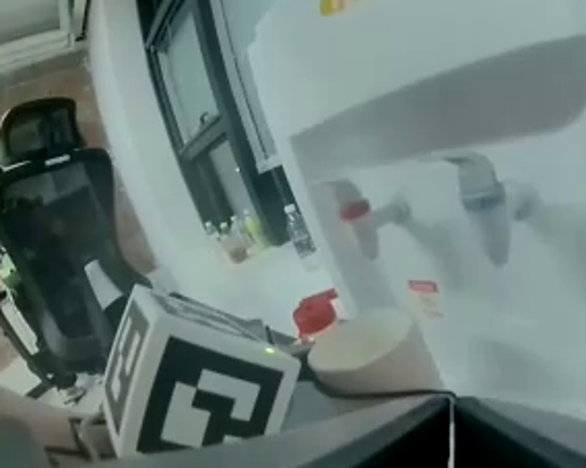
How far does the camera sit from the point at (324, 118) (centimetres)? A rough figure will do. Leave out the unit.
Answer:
23
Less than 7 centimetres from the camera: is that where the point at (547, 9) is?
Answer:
No.
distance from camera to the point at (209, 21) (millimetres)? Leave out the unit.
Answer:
1429
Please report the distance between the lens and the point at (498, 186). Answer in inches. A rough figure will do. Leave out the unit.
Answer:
5
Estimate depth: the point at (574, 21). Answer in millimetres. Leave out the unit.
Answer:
80
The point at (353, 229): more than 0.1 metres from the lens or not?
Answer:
Yes.
